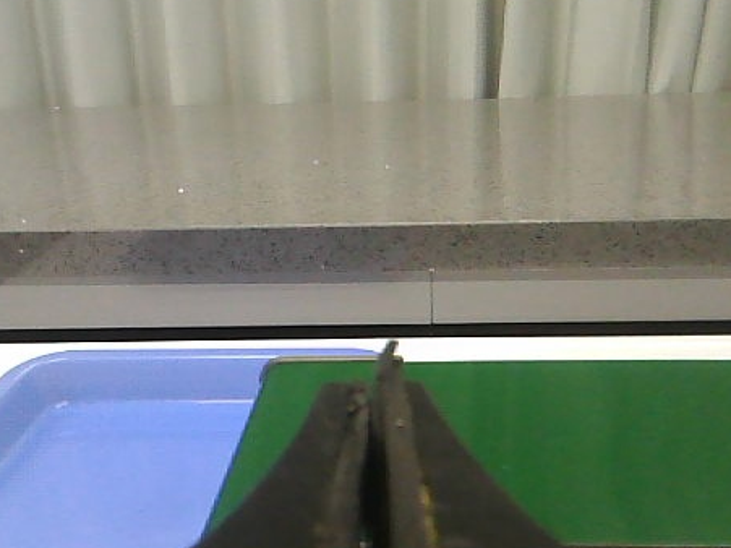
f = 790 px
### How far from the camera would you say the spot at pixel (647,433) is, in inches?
Around 14.9 in.

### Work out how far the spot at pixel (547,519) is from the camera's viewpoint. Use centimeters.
Around 32.7 cm.

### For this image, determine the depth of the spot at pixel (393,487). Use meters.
Around 0.090 m.

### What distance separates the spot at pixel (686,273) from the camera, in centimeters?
Around 60.8 cm.

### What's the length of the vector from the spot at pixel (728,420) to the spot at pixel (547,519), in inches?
Around 4.6 in.

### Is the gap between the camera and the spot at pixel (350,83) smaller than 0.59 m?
No.

